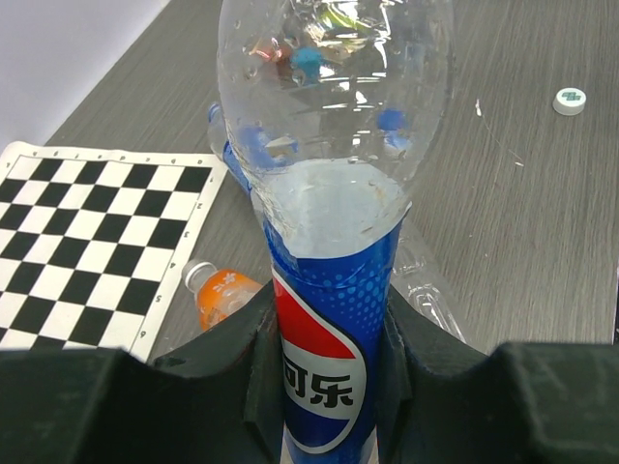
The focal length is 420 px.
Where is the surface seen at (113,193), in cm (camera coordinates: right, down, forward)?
(-23.4, -4.6, 51.6)

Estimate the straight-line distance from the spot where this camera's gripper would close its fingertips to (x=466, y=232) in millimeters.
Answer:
275

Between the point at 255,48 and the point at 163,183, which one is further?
the point at 163,183

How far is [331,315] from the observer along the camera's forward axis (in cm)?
9.1

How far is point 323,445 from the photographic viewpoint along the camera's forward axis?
0.366ft

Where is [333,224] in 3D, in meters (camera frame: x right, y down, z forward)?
(0.005, -0.001, 0.083)

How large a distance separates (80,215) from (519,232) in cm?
48.4

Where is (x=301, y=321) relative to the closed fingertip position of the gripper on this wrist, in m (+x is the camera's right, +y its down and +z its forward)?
(-0.008, 0.001, -0.055)

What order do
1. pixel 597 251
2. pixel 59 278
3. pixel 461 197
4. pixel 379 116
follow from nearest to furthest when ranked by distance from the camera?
pixel 379 116 < pixel 597 251 < pixel 461 197 < pixel 59 278

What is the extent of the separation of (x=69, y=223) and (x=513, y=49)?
0.572 m

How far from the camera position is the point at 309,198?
8.4cm

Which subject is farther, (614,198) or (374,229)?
(614,198)

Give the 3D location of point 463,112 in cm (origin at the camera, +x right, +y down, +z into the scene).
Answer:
(17.4, -13.5, 45.9)

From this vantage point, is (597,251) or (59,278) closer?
(597,251)

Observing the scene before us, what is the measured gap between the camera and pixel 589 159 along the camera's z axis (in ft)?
1.287

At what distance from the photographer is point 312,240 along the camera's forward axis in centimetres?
8.4

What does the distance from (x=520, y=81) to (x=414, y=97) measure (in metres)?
0.463

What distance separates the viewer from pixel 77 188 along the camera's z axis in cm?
53.6

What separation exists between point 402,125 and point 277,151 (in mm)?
26

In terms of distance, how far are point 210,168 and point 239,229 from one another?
0.101m

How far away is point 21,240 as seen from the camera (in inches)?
20.13

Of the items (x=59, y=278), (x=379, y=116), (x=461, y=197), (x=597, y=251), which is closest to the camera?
(x=379, y=116)

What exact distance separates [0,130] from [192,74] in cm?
26.2

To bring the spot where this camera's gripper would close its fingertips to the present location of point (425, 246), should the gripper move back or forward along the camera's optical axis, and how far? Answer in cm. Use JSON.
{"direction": "forward", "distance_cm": 18.8}

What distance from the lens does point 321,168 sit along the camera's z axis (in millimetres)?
83

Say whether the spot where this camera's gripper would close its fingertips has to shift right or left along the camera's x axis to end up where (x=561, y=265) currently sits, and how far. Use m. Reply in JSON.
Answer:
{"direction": "right", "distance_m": 0.212}

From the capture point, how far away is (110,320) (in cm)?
42.4
